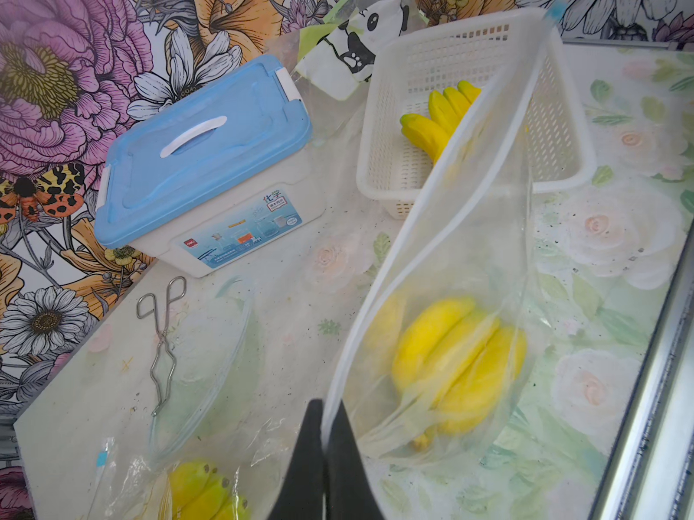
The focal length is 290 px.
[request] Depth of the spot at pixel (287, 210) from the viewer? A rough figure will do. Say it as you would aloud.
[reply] four hundred seventy-three millimetres
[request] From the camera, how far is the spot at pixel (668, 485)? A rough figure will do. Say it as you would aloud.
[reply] two hundred eighty-seven millimetres
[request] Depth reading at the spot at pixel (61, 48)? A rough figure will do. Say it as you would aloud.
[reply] three hundred ninety-five millimetres
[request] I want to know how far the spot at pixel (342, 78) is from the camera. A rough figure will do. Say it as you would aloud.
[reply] five hundred eighty millimetres
